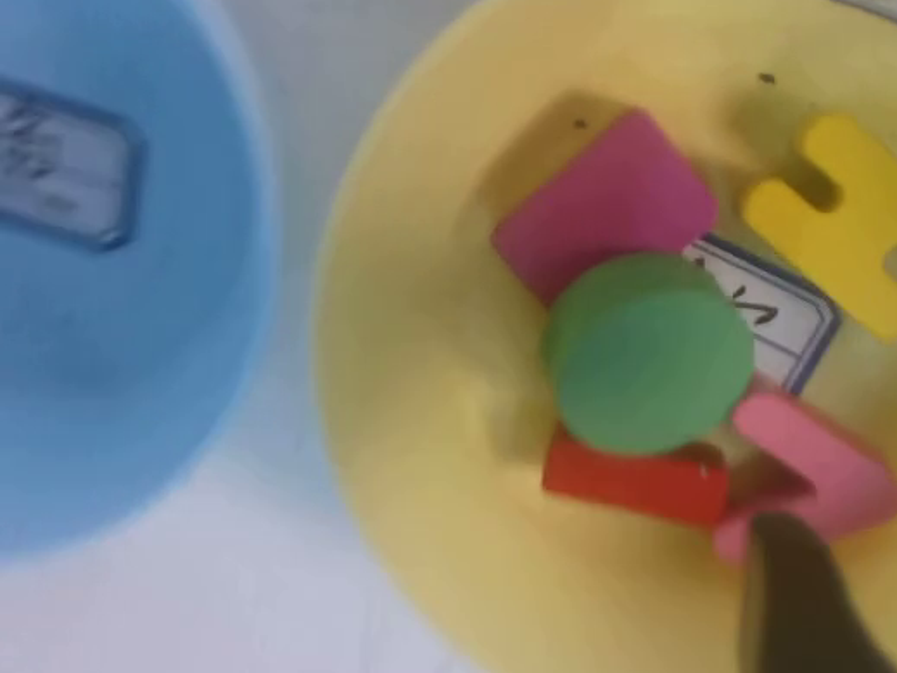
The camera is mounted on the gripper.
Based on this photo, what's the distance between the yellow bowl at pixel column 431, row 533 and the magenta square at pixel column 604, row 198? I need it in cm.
Approx. 6.1 cm.

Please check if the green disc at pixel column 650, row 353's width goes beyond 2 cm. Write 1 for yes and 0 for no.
1

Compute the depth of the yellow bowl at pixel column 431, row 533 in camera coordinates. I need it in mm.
Approx. 167 mm.

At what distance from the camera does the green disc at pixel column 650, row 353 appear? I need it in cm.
Approx. 16.3 cm.

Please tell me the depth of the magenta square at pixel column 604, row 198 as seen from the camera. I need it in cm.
Approx. 16.7 cm.

